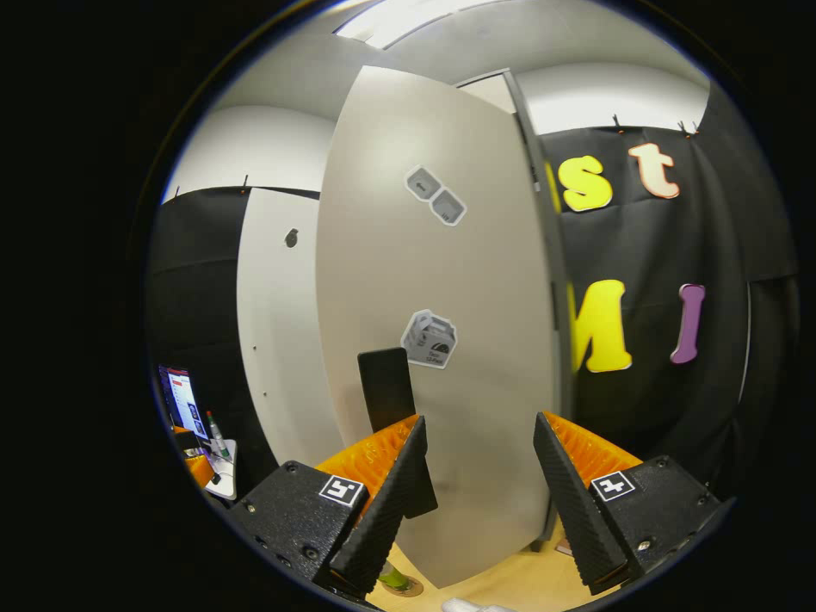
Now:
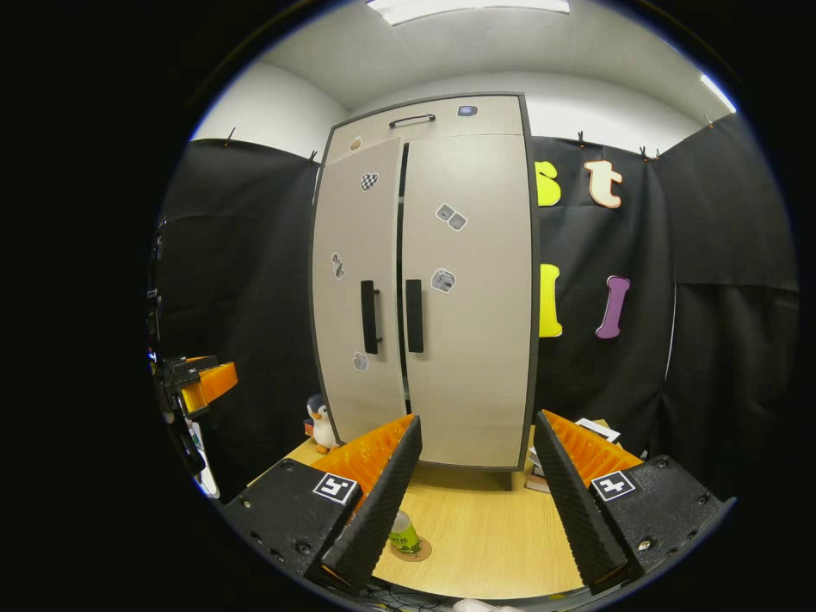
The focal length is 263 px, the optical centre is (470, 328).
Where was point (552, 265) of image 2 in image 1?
[614, 280]
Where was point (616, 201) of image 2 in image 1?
[674, 190]
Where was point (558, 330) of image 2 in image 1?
[626, 361]
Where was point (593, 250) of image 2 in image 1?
[659, 254]
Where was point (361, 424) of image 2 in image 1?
hidden
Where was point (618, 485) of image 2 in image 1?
on the gripper
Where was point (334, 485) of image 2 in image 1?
on the gripper
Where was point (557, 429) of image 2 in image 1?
on the gripper
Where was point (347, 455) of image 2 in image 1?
on the gripper
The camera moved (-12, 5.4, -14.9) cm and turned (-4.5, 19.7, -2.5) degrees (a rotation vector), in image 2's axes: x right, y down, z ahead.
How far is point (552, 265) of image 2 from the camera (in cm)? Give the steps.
Same point in image 1: (614, 280)
Lens distortion: too large to triangulate
Depth by eye ≈ 94.8 cm
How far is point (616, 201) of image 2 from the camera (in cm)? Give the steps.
Same point in image 1: (674, 190)
Lens distortion: too large to triangulate
Depth by eye ≈ 85.1 cm
